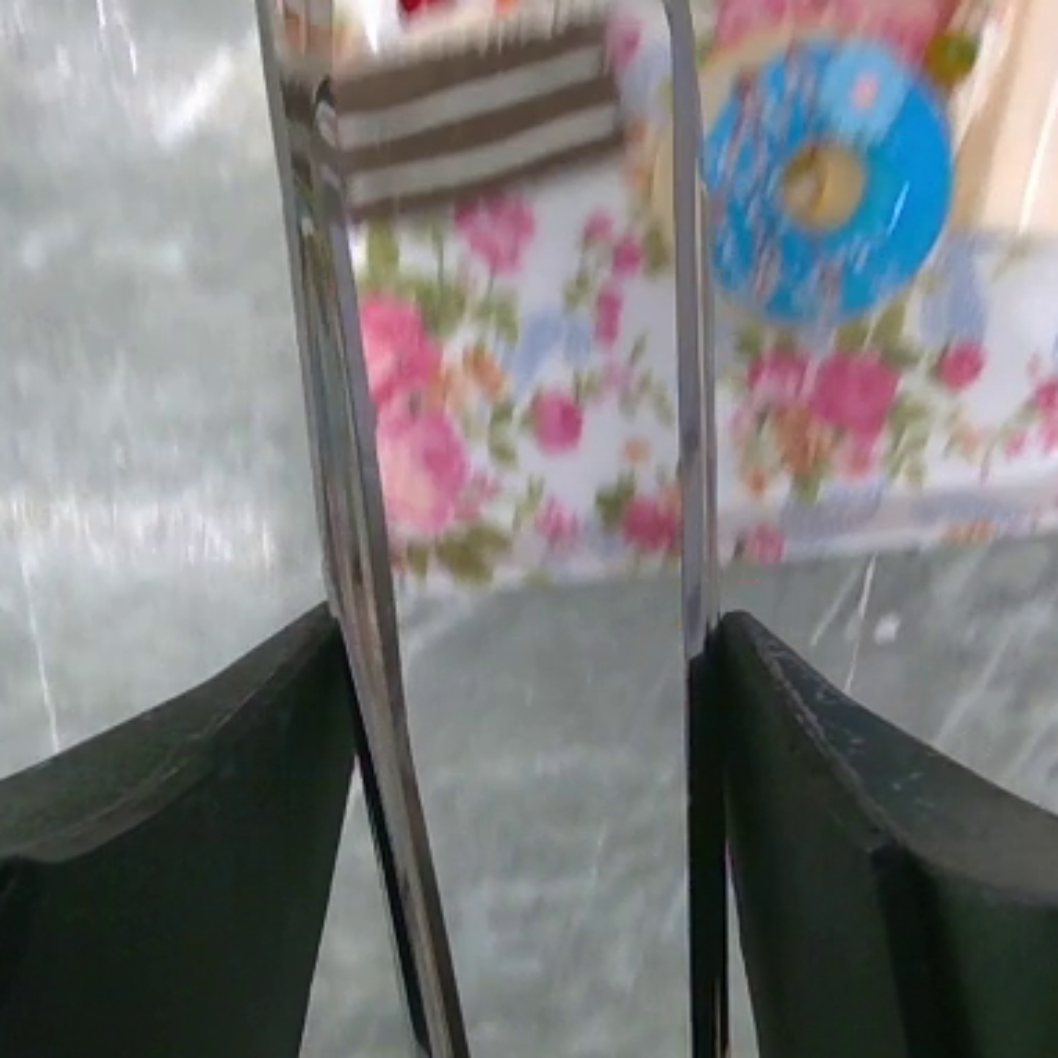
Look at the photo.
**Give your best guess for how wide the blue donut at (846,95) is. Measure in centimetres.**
approx. 5.6 centimetres

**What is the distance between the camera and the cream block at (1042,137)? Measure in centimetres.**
approx. 24.9 centimetres

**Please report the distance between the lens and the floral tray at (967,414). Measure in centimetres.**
approx. 29.5 centimetres

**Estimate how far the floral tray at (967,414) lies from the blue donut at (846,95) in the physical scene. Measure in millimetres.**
approx. 102 millimetres

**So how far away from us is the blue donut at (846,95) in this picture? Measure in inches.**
approx. 9.1 inches

